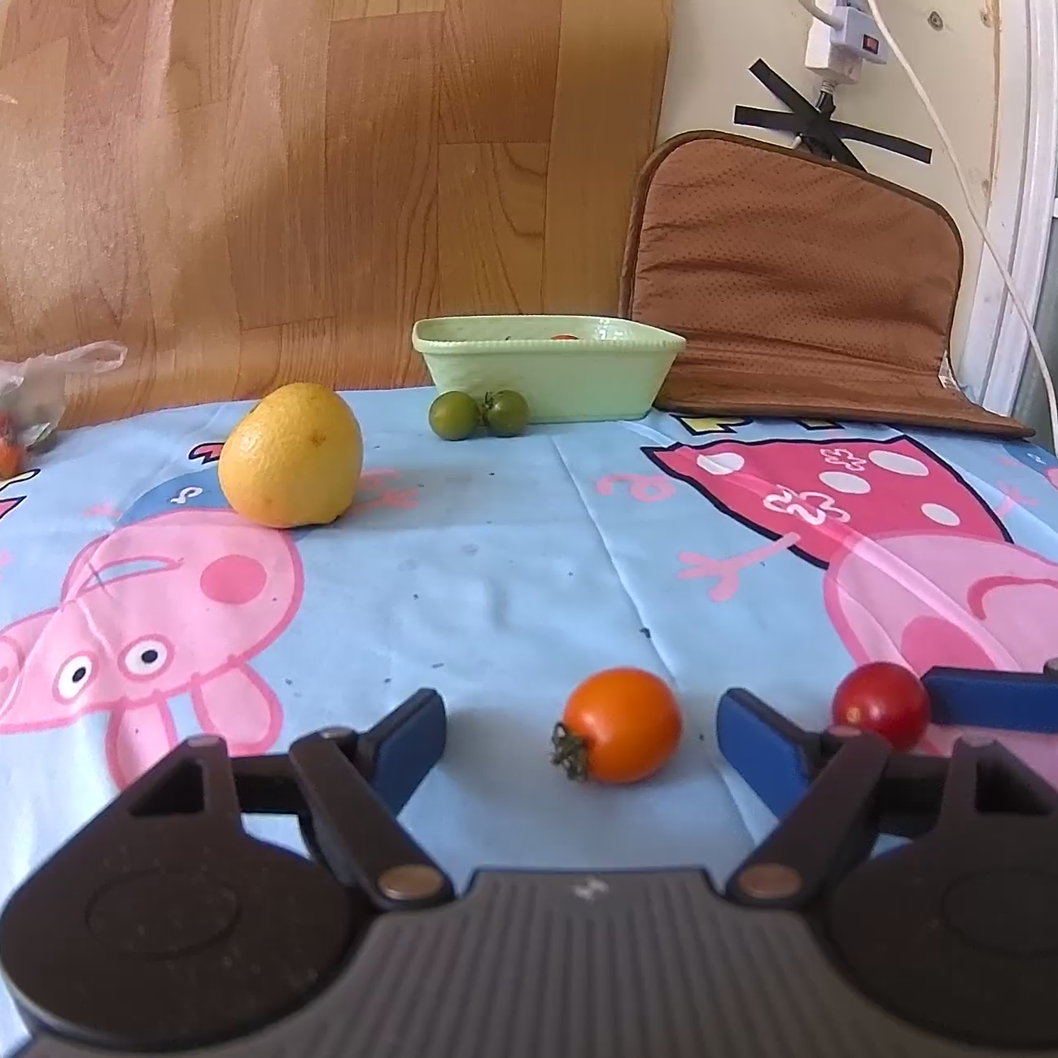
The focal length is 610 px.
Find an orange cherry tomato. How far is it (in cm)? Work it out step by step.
Position in the image: (622, 726)
Edge pixels: (561, 717), (680, 736)
Size in the image = sqrt((680 - 561)^2 + (736 - 717)^2) = 121 px
Real size: about 3.0 cm
Distance from the camera = focal length * real size / size in the image = 610 * 3.0 / 121 = 15.1 cm
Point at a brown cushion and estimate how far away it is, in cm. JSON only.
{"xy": [799, 285], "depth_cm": 49.5}
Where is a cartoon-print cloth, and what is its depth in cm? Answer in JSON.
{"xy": [492, 570], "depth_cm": 22.3}
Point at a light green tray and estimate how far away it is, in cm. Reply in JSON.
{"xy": [550, 375], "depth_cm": 34.5}
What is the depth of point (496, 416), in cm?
33.2
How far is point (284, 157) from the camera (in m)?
0.351
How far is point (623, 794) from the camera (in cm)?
14.5
